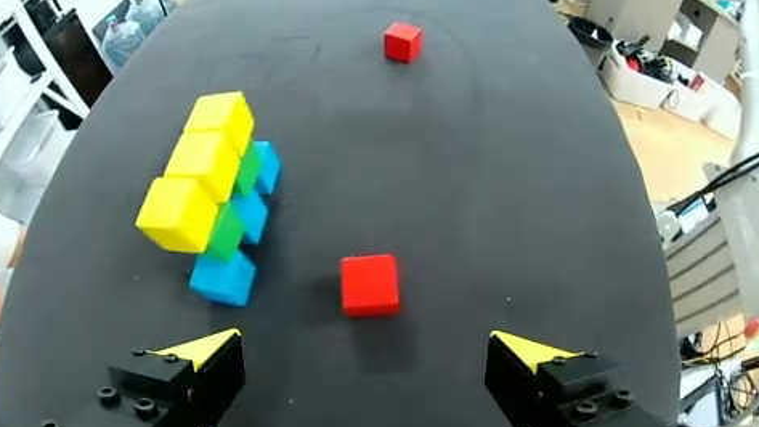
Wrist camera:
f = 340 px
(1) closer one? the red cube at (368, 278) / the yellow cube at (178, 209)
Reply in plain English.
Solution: The nearer to the camera, of the red cube at (368, 278) and the yellow cube at (178, 209), is the yellow cube.
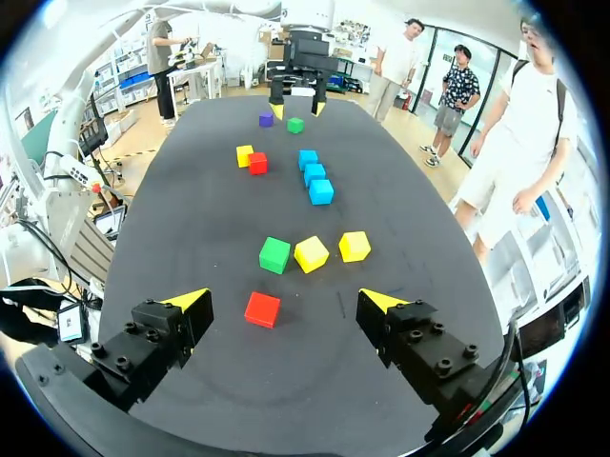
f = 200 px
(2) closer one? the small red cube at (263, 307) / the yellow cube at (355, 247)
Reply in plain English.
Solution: The nearer to the camera, of the small red cube at (263, 307) and the yellow cube at (355, 247), is the small red cube.
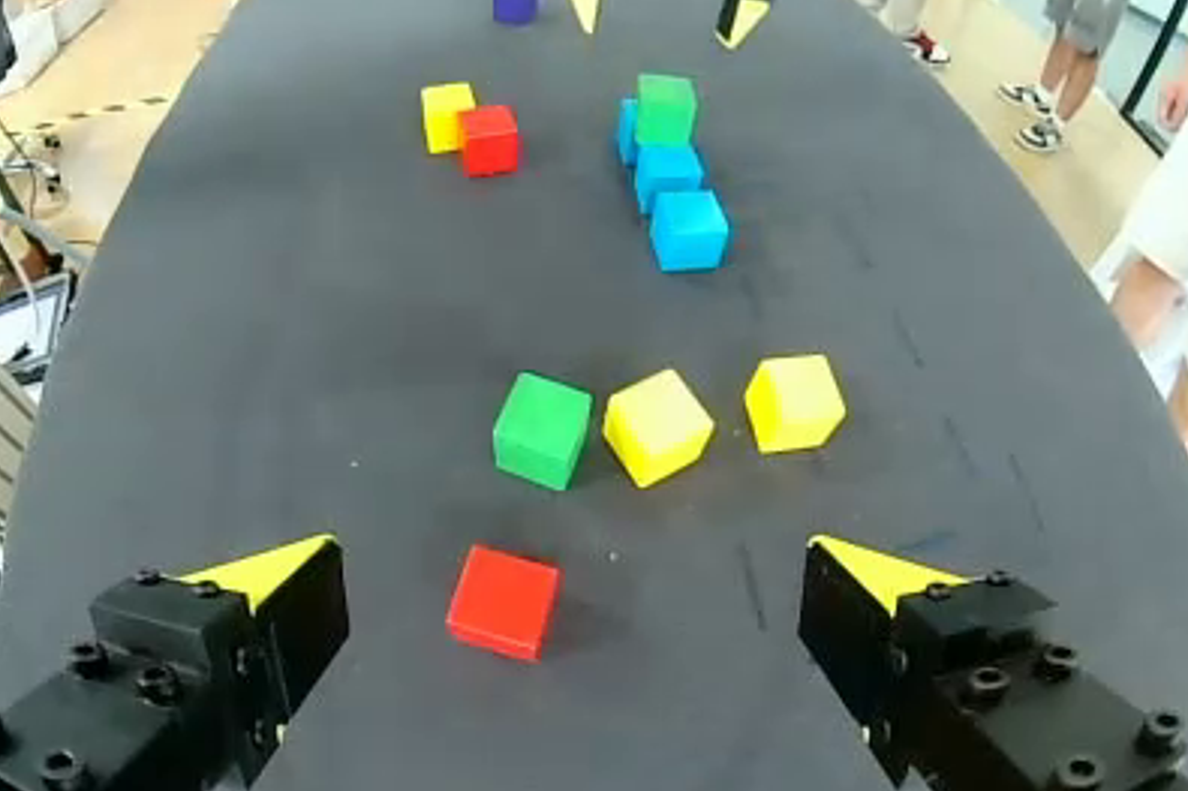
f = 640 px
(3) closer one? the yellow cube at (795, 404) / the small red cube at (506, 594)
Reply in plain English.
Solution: The nearer to the camera, of the yellow cube at (795, 404) and the small red cube at (506, 594), is the small red cube.
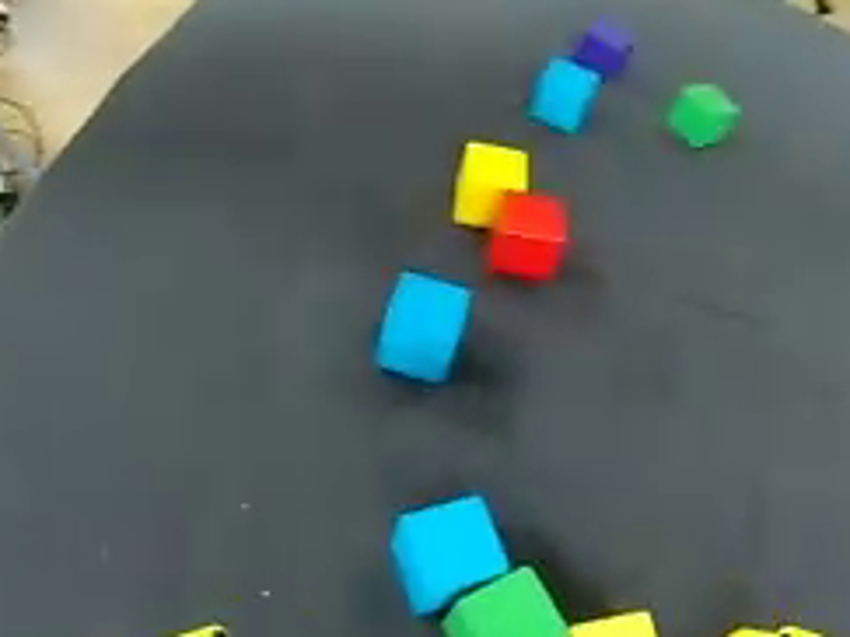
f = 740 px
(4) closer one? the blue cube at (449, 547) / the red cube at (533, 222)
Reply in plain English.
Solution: The nearer to the camera, of the blue cube at (449, 547) and the red cube at (533, 222), is the blue cube.
